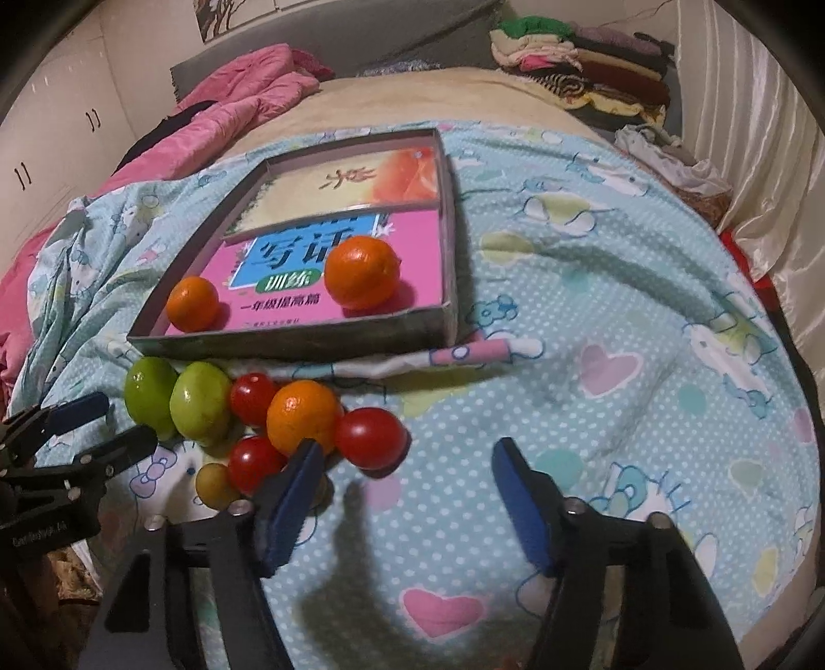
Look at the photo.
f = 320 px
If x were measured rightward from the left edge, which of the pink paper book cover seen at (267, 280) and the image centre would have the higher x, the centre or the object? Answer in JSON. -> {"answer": "the centre"}
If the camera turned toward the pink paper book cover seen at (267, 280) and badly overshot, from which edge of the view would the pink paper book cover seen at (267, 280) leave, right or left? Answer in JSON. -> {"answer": "right"}
